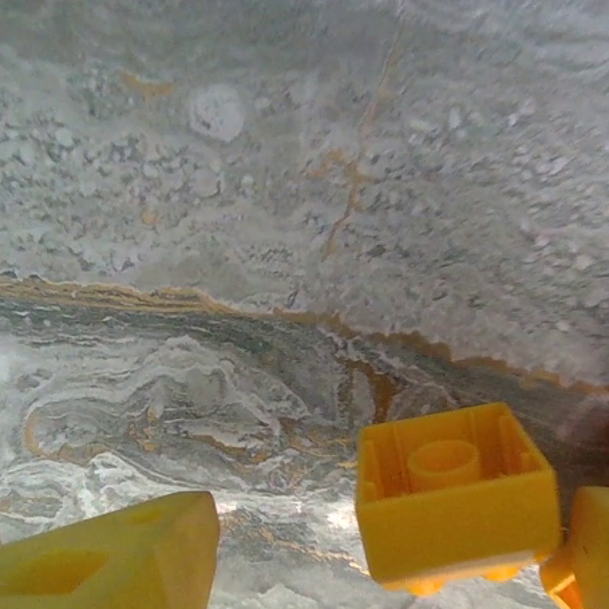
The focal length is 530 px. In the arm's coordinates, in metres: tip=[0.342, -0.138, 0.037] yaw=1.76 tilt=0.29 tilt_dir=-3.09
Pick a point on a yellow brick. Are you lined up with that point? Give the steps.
Yellow brick: at (454, 489)
Going straight down, the gripper lands at: (390, 519)
Gap right in the image ≈ 0.010 m
Gap up in the image ≈ 0.009 m
Image right, in the arm's axes = (cos(yaw), sin(yaw)) = (cos(1.76), sin(1.76)) = (-0.188, 0.982)
Image up, in the arm's axes = (-sin(yaw), cos(yaw)) = (-0.982, -0.188)
Move = gap right * image right + gap up * image up = 0.010 * (-0.188, 0.982) + 0.009 * (-0.982, -0.188) = (-0.011, 0.008) m
Target = tip + move = (0.342, -0.138) + (-0.011, 0.008) = (0.331, -0.130) m
Distance to move = sqrt((-0.011)^2 + 0.008^2) = 0.014 m
Lined up (within 0.02 m)? 0.014 < 0.02, so yes
